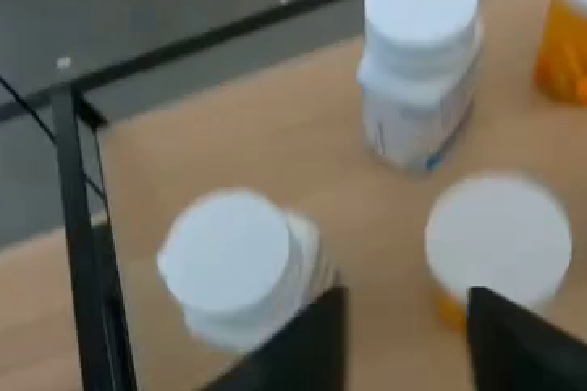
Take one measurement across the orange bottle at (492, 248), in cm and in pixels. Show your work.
True size: about 4.5 cm
Endpoints: (428, 263), (570, 230)
Size in the image = sqrt((570 - 428)^2 + (263 - 230)^2) = 146 px
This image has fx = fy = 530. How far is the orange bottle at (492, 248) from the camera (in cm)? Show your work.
Distance = focal length * true size / size in the image = 530 * 4.5 / 146 = 16.3 cm
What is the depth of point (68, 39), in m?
1.676
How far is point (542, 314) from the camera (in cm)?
21.9
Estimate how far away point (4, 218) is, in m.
1.453
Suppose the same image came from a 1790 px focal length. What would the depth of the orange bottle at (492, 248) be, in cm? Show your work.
Distance = focal length * true size / size in the image = 1790 * 4.5 / 146 = 55.2 cm
